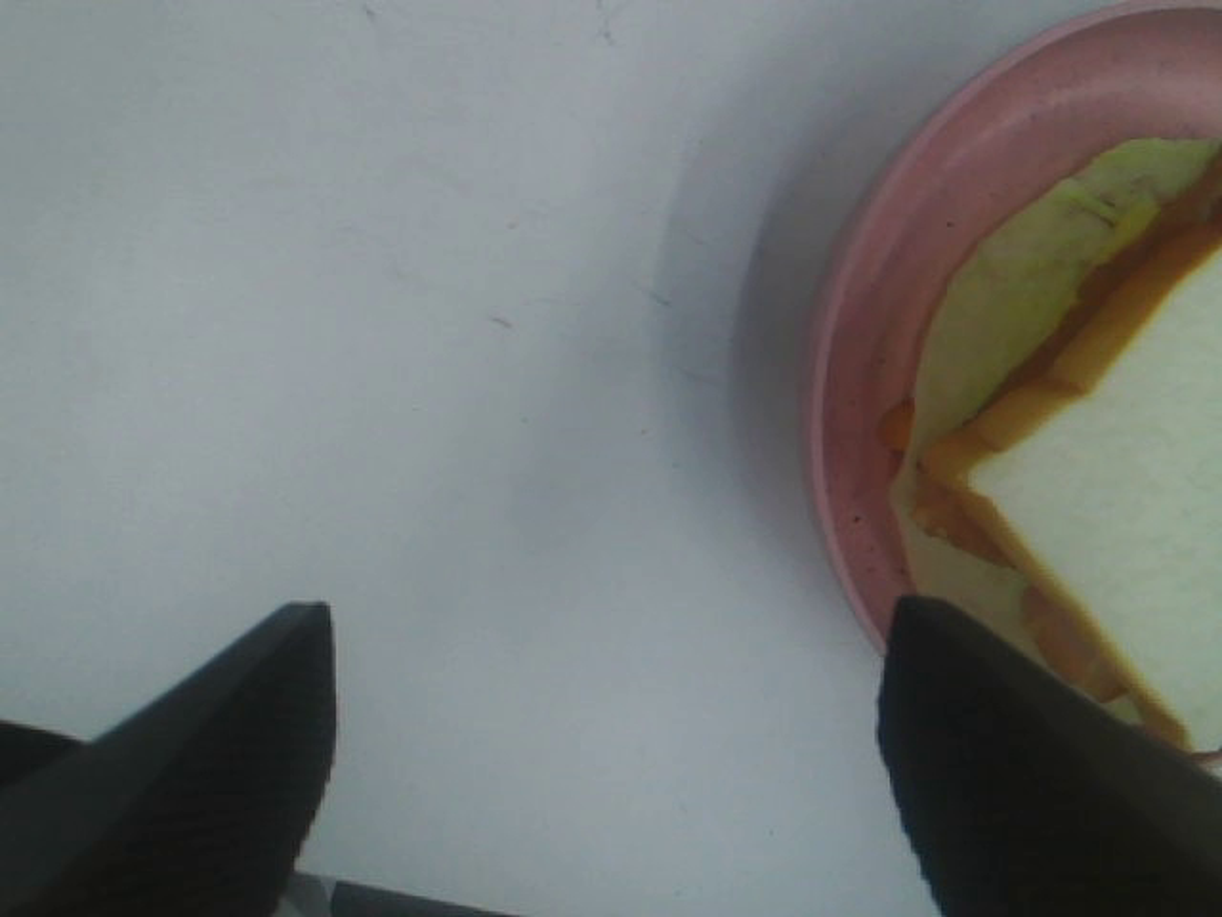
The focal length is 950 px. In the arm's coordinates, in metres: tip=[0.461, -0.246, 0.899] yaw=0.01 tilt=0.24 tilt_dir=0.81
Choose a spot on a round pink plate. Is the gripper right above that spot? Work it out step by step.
Round pink plate: pixel (860, 344)
Spot straight below the gripper: (507, 434)
Offset right in the picture: about 0.099 m
Offset up in the picture: about 0.025 m
Picture right, in the arm's axes = (cos(yaw), sin(yaw)) = (cos(0.01), sin(0.01)) = (1.000, 0.010)
Picture up, in the arm's axes = (-sin(yaw), cos(yaw)) = (-0.010, 1.000)
Move = offset right * picture right + offset up * picture up = 0.099 * (1.000, 0.010) + 0.025 * (-0.010, 1.000) = (0.099, 0.026) m
Target = tip + move = (0.461, -0.246) + (0.099, 0.026) = (0.560, -0.220) m
Length of the move = sqrt(0.099^2 + 0.026^2) = 0.102 m
Lined up (within 0.02 m)? 0.102 >= 0.02, so no
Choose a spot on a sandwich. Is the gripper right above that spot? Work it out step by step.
Sandwich: pixel (1127, 480)
Spot straight below the gripper: (507, 434)
Offset right in the picture: about 0.151 m
Offset up in the picture: about -0.005 m
Picture right, in the arm's axes = (cos(yaw), sin(yaw)) = (cos(0.01), sin(0.01)) = (1.000, 0.010)
Picture up, in the arm's axes = (-sin(yaw), cos(yaw)) = (-0.010, 1.000)
Move = offset right * picture right + offset up * picture up = 0.151 * (1.000, 0.010) + (-0.005) * (-0.010, 1.000) = (0.151, -0.003) m
Target = tip + move = (0.461, -0.246) + (0.151, -0.003) = (0.612, -0.249) m
Length of the move = sqrt(0.151^2 + (-0.003)^2) = 0.151 m
Lined up (within 0.02 m)? 0.151 >= 0.02, so no
